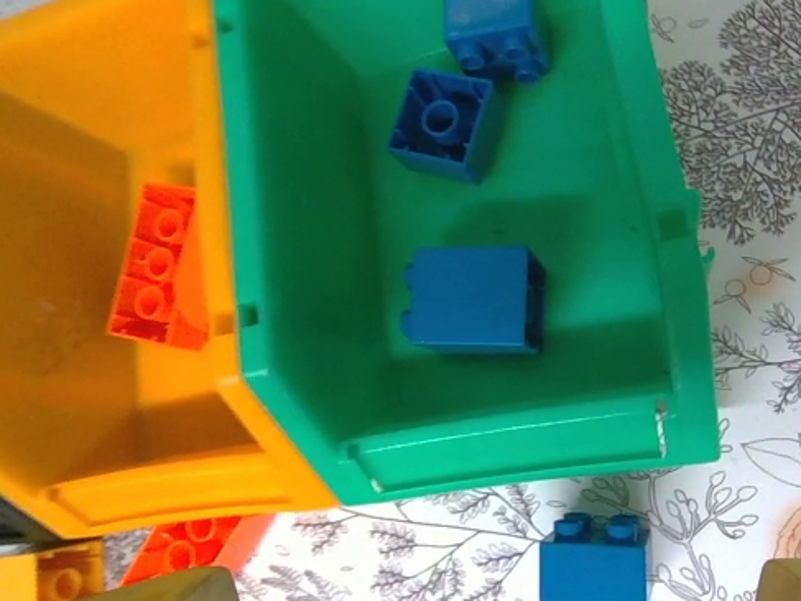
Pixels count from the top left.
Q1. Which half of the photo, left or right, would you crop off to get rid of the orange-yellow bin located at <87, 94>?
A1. left

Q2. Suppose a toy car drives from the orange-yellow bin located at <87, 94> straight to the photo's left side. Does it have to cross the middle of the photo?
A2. no

